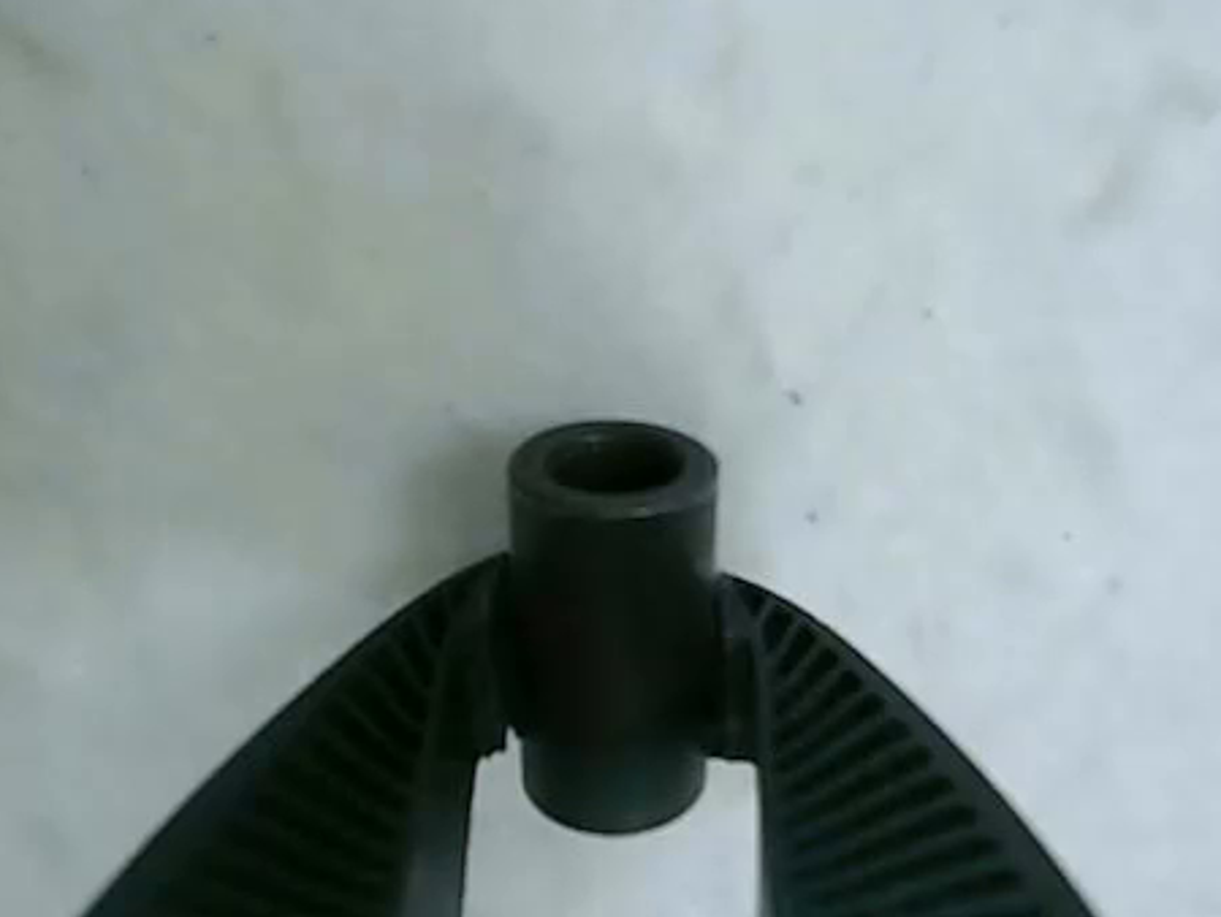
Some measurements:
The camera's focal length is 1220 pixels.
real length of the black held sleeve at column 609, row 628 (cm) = 4.0
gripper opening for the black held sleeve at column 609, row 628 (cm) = 1.9
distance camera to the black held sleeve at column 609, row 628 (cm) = 11.1
